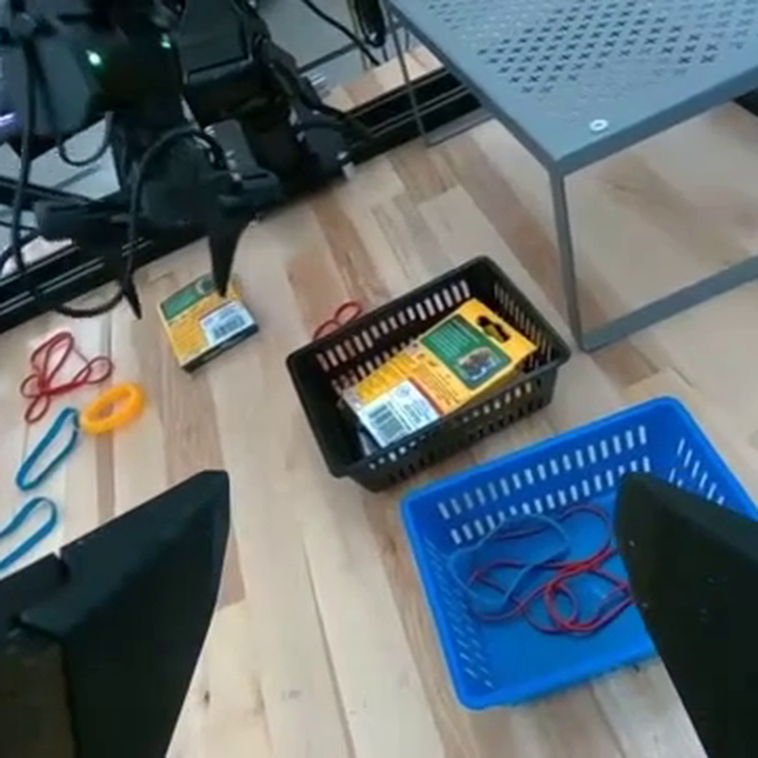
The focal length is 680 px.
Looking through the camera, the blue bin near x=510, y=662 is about 346 mm away.
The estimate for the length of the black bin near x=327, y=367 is 158 mm.
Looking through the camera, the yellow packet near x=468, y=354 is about 443 mm away.
